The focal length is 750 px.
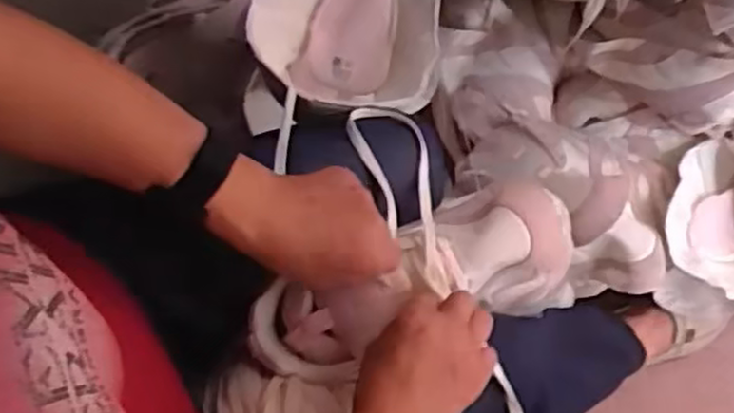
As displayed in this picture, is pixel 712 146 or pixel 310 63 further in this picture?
pixel 712 146

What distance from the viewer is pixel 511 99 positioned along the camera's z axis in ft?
2.86

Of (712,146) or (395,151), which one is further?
(712,146)

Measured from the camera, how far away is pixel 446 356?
1.566ft

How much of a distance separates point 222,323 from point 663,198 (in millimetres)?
510

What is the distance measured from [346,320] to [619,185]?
32.9 cm

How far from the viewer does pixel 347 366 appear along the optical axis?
56.4cm

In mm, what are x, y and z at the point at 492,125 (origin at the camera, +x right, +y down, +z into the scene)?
(146, -93, 853)

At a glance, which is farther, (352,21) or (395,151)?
(352,21)

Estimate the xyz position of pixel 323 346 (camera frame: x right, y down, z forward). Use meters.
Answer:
(-0.032, 0.104, 0.567)

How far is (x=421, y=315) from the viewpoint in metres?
0.48

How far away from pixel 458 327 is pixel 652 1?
1.836ft

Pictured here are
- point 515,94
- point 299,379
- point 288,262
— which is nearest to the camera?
point 288,262

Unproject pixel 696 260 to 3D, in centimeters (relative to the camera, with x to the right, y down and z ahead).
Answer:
(37.4, 6.2, 82.7)

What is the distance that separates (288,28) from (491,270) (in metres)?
0.32

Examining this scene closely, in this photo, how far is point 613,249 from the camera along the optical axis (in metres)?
0.78

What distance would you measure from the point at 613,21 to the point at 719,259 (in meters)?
0.31

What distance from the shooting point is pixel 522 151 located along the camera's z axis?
80.1 cm

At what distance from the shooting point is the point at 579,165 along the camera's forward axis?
30.63 inches

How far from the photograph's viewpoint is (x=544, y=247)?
562mm

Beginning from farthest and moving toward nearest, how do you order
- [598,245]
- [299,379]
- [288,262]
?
1. [598,245]
2. [299,379]
3. [288,262]

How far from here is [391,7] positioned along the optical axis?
68.7cm

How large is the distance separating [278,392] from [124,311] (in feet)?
0.41
